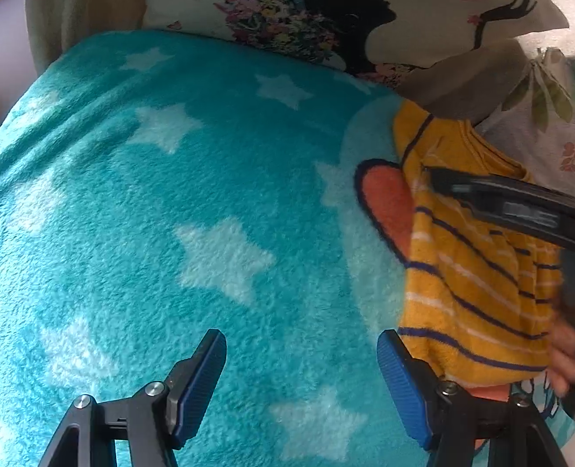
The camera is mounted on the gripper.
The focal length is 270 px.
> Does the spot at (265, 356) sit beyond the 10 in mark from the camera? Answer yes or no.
No.
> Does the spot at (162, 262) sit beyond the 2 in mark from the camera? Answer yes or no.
Yes.
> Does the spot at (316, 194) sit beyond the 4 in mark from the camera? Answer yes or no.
Yes.
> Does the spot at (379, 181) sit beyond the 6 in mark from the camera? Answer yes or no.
Yes.
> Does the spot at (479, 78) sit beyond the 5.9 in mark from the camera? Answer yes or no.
Yes.
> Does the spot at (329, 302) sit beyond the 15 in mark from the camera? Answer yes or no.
No.
